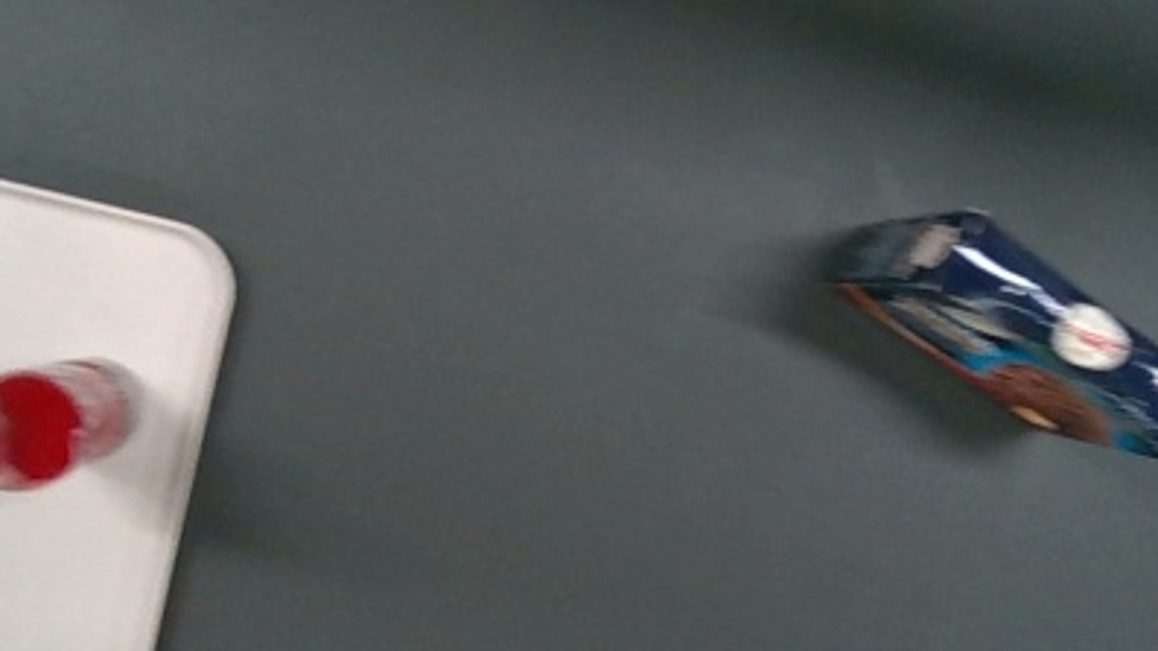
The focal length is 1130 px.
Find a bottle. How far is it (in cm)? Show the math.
Pixel: (27, 424)
Opposite edges: (3, 375), (39, 483)
Size in pixels = √((39 - 3)² + (483 - 375)²) = 114 px
Physical size ≈ 4.7 cm
Depth = focal length × physical size / size in pixels = 1130 × 4.7 / 114 = 46.6 cm
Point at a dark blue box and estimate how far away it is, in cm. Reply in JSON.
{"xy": [949, 278], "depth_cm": 51.5}
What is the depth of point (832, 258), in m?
0.636
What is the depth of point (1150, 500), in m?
0.670
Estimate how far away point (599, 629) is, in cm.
62.9
